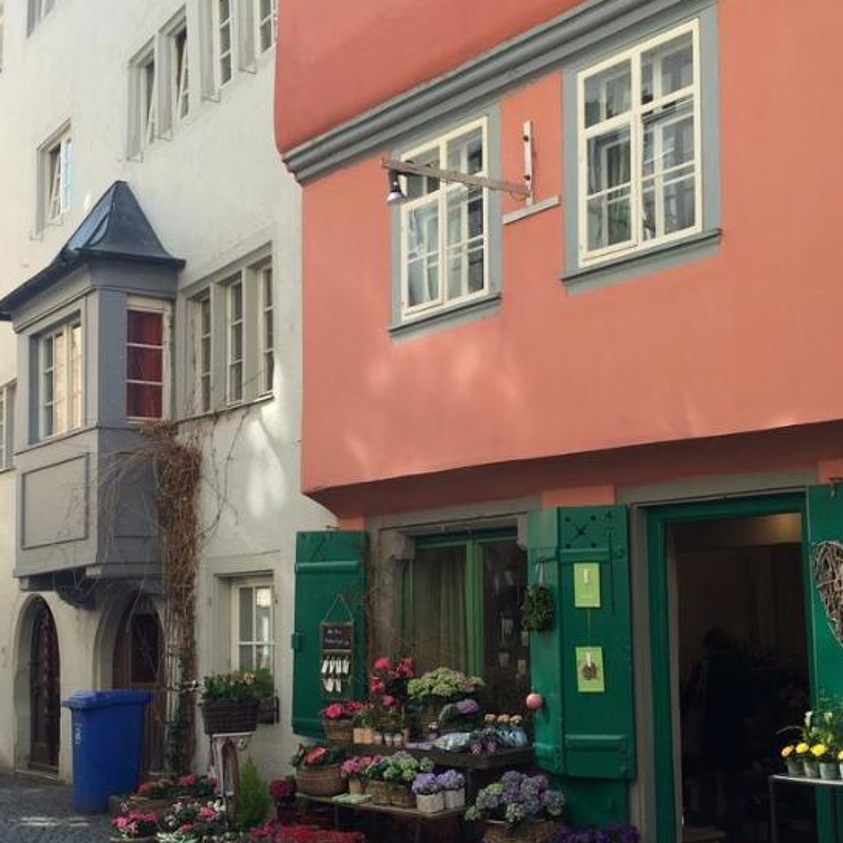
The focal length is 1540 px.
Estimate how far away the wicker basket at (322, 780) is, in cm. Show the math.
Edges: (295, 781), (343, 781)
Real size ≈ 34.1 cm
Apparent size = 343 - 295 = 48 px
Depth = focal length × real size / apparent size = 1540 × 34.1 / 48 = 1094.0 cm
